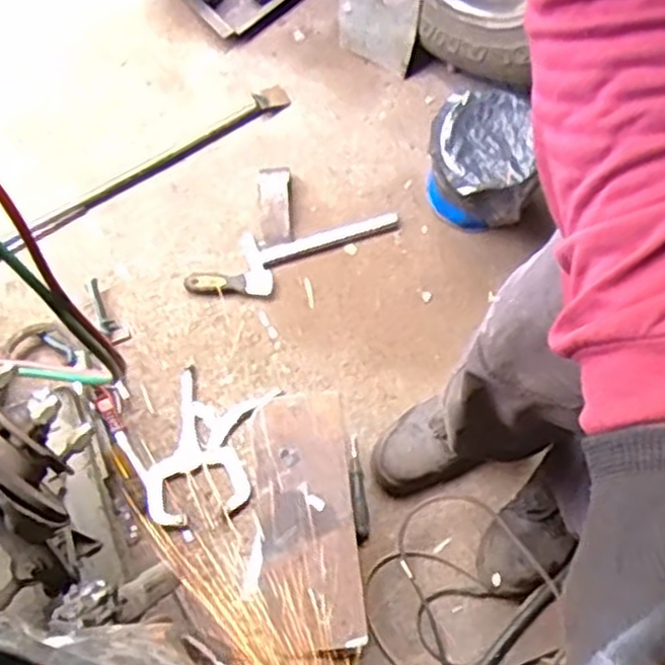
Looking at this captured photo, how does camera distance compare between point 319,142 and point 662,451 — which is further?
point 319,142

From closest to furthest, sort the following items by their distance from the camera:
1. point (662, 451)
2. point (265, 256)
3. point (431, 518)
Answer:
point (662, 451) → point (431, 518) → point (265, 256)

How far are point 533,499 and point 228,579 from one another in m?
0.49

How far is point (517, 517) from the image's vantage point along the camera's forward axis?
4.020 feet

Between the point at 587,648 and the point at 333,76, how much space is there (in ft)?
4.74

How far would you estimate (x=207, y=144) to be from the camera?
4.887ft

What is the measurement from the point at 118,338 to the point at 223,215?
0.988 feet

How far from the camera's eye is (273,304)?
1389 mm

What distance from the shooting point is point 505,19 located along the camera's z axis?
135.1cm

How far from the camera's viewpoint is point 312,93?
1.55 metres

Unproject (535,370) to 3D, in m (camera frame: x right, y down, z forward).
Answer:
(0.170, 0.032, 0.665)

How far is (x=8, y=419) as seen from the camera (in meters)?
0.83

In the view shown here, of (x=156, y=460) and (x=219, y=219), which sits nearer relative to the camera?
(x=156, y=460)

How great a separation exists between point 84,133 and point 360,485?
0.84 meters

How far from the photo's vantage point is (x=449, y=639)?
48.17 inches

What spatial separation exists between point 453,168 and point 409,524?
22.80 inches

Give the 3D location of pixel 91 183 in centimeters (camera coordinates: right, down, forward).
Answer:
(-45.7, -28.2, 145.9)

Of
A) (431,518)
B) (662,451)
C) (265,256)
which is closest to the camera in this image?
(662,451)

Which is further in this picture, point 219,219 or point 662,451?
point 219,219

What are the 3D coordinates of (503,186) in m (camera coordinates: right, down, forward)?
(0.277, -0.238, 1.279)

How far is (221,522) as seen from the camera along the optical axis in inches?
50.15

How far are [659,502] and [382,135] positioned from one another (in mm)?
1302

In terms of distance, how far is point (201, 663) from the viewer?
0.44 m
